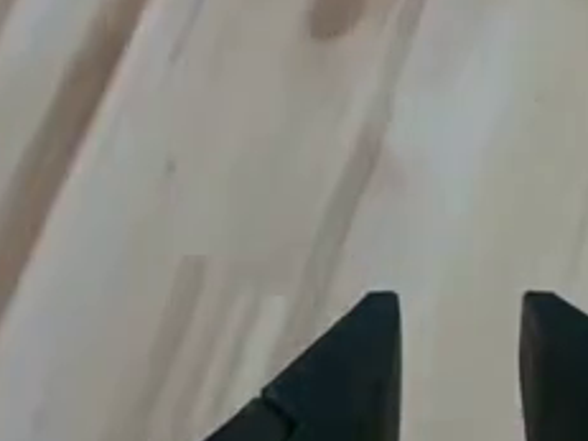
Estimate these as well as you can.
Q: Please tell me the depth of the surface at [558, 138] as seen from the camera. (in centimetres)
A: 29.6
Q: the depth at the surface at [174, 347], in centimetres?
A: 28.5
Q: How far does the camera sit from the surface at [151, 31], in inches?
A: 12.0
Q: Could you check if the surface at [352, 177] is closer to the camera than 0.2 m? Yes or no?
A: No
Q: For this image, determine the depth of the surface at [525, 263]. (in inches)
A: 11.3
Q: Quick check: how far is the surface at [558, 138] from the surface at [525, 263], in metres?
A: 0.049
